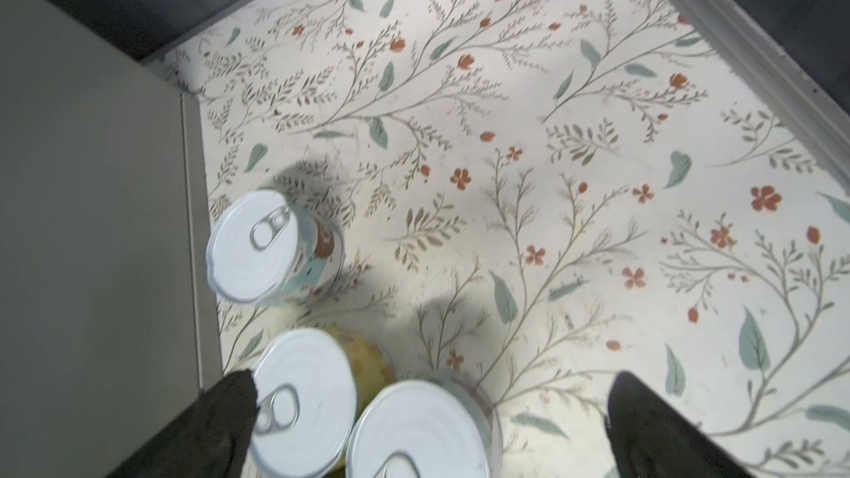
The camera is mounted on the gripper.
Which is further into the scene, the lid seen at 415,454 or the can seen at 276,251?
A: the lid B: the can
B
Teleop here, how wide is the can seen at 276,251 so I can set the jaws?
A: 93 millimeters B: 161 millimeters
A
